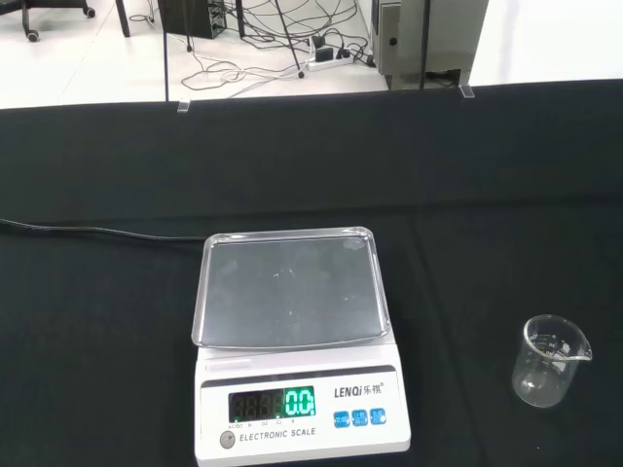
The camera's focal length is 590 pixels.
Q: Guess how far the surface at (526, 149) is from the lens. Answer in mm.
A: 906 millimeters.
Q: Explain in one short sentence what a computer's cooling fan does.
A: A cooling fan moves air to carry heat away from the computer's components.
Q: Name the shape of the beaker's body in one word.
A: Cylindrical
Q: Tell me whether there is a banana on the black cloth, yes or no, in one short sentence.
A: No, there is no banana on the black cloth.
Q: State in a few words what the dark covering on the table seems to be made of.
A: Black fabric
Q: Quick one: depth of the surface at (380, 443), in mm?
A: 516 millimeters.
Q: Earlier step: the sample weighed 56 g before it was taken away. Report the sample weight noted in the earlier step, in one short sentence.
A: The sample weighed 56 g.
Q: Is the gap between the camera and the scale at (297, 359) smaller than 1000 millimeters? Answer yes or no.
A: Yes.
